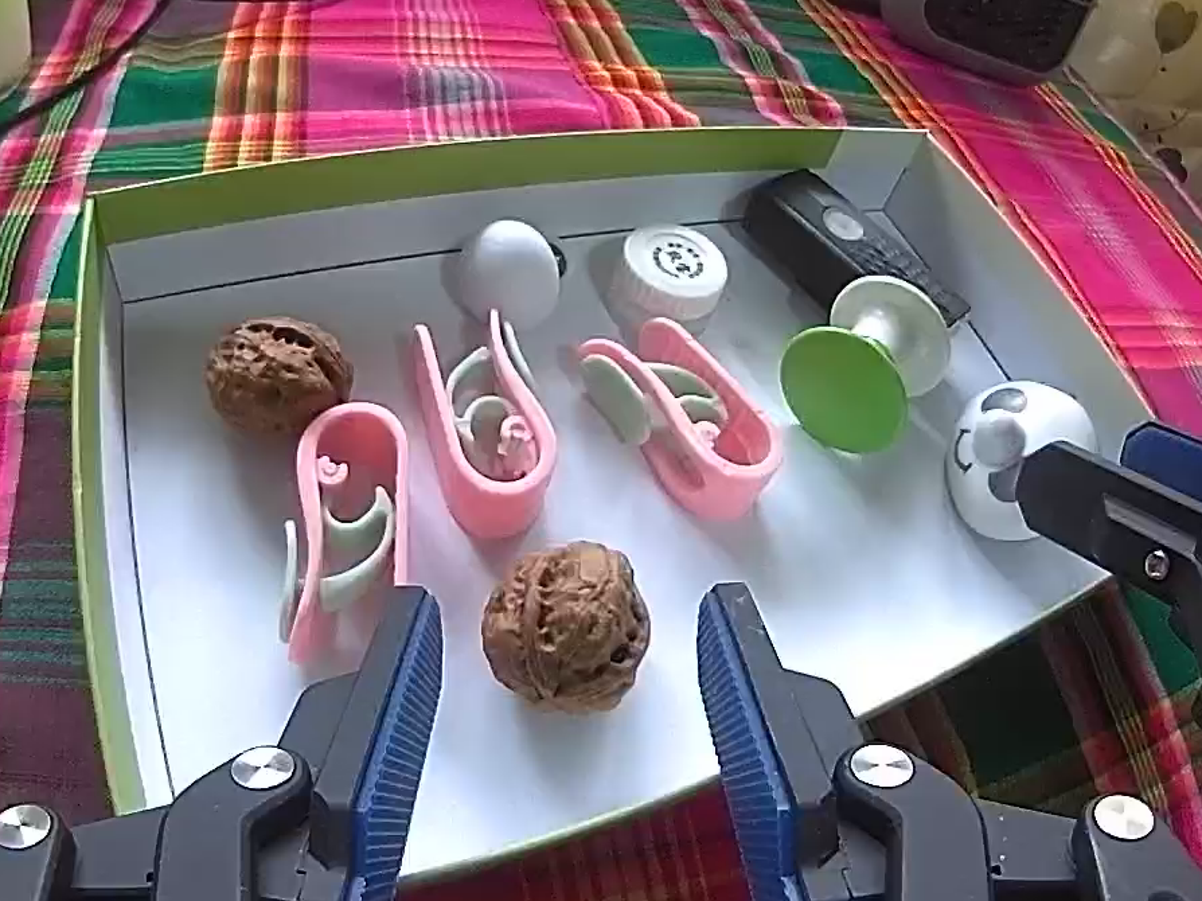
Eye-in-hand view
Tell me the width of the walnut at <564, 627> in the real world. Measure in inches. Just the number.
1.1
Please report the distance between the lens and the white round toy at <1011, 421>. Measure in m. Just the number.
0.183
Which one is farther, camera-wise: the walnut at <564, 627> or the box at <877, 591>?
box
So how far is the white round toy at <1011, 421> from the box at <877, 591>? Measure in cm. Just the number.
5.5
